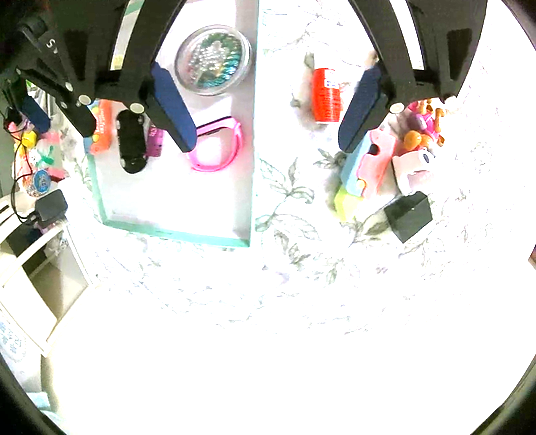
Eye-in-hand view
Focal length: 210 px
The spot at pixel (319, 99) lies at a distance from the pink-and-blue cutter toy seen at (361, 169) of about 0.077 m.
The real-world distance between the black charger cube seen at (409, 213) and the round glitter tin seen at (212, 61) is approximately 0.245 m.
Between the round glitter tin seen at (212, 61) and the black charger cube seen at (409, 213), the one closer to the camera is the round glitter tin.
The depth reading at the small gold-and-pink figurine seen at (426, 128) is 0.149 m.
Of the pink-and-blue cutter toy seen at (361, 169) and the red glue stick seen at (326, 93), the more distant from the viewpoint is the pink-and-blue cutter toy.
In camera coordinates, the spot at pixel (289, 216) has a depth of 0.230 m.
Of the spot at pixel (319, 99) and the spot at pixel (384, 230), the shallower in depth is the spot at pixel (319, 99).
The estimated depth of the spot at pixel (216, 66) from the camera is 0.143 m.
